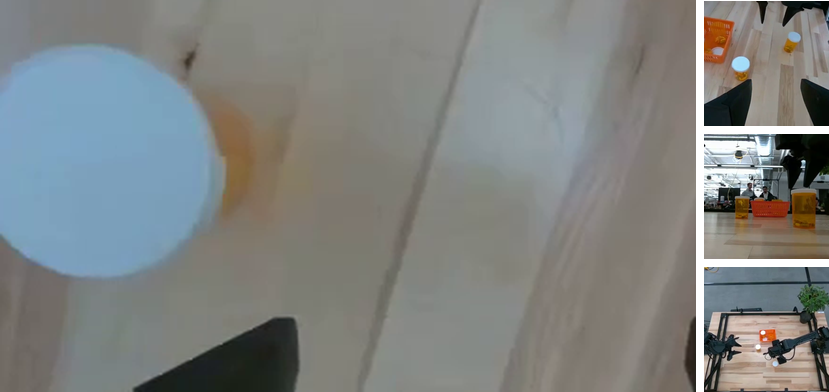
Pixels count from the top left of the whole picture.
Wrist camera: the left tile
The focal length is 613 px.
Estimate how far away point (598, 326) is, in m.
0.20
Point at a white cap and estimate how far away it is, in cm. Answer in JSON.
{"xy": [95, 161], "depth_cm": 11.7}
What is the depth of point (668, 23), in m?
0.19
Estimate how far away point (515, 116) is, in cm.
19.0
